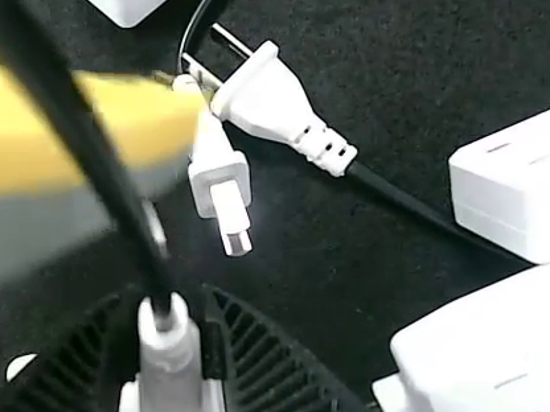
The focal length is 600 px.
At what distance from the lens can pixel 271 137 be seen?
0.161 m

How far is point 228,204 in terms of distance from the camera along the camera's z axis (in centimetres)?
14.3

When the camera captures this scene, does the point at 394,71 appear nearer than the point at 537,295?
No

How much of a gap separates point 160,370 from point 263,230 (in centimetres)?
5.5

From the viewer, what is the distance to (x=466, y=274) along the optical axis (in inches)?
6.09

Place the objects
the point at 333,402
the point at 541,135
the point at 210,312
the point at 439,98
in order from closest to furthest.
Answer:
the point at 333,402, the point at 210,312, the point at 541,135, the point at 439,98

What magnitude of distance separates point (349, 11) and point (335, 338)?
3.60 inches

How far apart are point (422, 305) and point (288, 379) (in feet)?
0.201

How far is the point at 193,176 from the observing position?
0.468 feet

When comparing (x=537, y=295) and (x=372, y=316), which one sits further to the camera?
(x=372, y=316)

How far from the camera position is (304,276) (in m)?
0.156

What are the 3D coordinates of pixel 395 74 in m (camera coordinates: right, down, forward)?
(0.033, -0.036, 0.170)

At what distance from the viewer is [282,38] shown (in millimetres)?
174

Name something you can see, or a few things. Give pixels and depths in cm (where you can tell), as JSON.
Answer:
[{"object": "white connector", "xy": [167, 378], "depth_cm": 11.6}, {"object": "black lead", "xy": [61, 94]}]

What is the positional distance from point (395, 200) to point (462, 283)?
0.086 ft

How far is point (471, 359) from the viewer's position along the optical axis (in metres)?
0.125

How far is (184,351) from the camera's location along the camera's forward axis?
114 mm

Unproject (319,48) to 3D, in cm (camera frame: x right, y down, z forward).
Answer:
(1.2, -4.4, 17.3)
